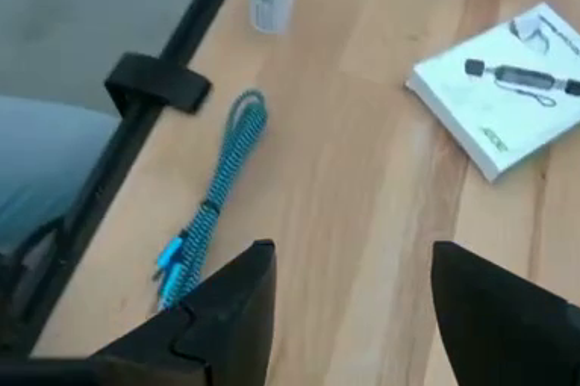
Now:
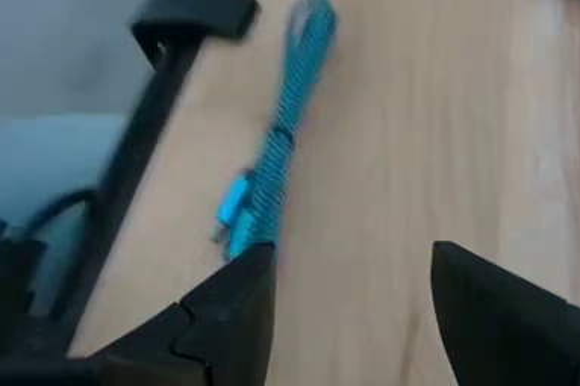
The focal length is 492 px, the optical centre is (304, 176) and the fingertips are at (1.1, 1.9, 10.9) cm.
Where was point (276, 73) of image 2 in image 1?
[215, 151]
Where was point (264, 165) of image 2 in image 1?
[194, 228]
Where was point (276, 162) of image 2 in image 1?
[203, 227]
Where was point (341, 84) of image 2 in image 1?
[261, 171]
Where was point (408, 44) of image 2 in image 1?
[316, 145]
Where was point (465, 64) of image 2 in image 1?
[354, 168]
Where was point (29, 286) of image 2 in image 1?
[13, 296]
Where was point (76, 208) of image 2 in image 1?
[49, 236]
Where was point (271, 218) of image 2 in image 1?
[195, 272]
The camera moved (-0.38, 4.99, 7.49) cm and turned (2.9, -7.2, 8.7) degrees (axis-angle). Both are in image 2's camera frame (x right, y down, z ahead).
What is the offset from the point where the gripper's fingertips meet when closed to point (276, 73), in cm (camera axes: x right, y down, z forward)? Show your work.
Same point in image 1: (215, 151)
Lens distortion: small
Corrected for the turn = (215, 151) rotated by (-2.9, 7.2, -8.7) degrees = (277, 185)
Disparity in y = 185 − 73 = 112 px
Pixels from centre = 185 − 176 = 9 px
Depth = (focal length × move down − pixels from centre × move ahead) / disparity = (492 × 4.99 − 9 × 7.49) / 112 = (2455.08 − 67.41) / 112 = 2387.67 / 112 = 21.3 cm
Right of the camera = (x − centre x) × depth / focal length = (276 − 304) × 21.3 / 492 = -1.2 cm
Down from the camera = (y − centre y) × depth / focal length = (73 − 176) × 21.3 / 492 = -4.5 cm
Offset = (right, down, depth) − fingertips = (-1.2, -4.5, 21.3) − (1.1, 1.9, 10.9) = (-2.3, -6.4, 10.4) cm
Between the fingers? no
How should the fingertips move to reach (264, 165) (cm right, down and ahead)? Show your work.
Same point in image 1: (194, 228)
Lens distortion: small
Corrected for the turn = (194, 228) rotated by (-2.9, 7.2, -8.7) degrees = (268, 263)
Disparity in y = 263 − 165 = 98 px
Pixels from centre = 263 − 176 = 87 px
Depth = (focal length × move down − pixels from centre × move ahead) / disparity = (492 × 4.99 − 87 × 7.49) / 98 = (2455.08 − 651.63) / 98 = 1803.45 / 98 = 18.4 cm
Right of the camera = (x − centre x) × depth / focal length = (264 − 304) × 18.4 / 492 = -1.5 cm
Down from the camera = (y − centre y) × depth / focal length = (165 − 176) × 18.4 / 492 = -0.4 cm
Offset = (right, down, depth) − fingertips = (-1.5, -0.4, 18.4) − (1.1, 1.9, 10.9) = (-2.6, -2.3, 7.5) cm
Between the fingers? no
